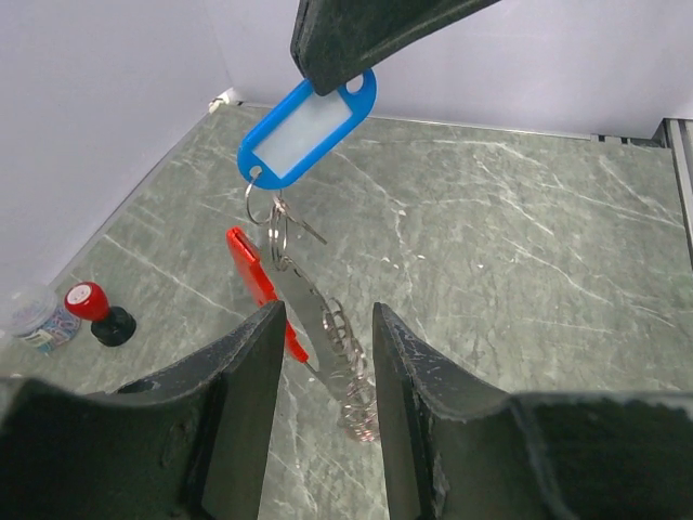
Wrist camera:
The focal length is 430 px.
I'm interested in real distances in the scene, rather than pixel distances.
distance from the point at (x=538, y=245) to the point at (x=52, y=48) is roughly 61.0 cm
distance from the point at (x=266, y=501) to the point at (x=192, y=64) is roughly 66.1 cm
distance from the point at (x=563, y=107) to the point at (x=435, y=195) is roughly 26.1 cm
